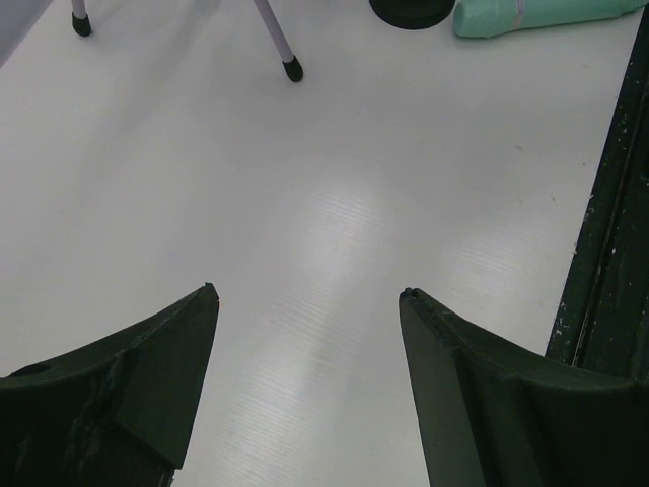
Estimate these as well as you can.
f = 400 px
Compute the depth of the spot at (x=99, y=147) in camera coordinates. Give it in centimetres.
45.4 centimetres.
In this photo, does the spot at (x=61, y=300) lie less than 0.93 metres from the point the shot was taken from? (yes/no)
Yes.
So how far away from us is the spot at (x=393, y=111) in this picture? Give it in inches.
18.0 inches.
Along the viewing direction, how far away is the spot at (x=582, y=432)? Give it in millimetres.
50 millimetres.
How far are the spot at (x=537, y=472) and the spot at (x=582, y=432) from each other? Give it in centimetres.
1.5 centimetres.
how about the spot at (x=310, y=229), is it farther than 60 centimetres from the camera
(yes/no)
No.
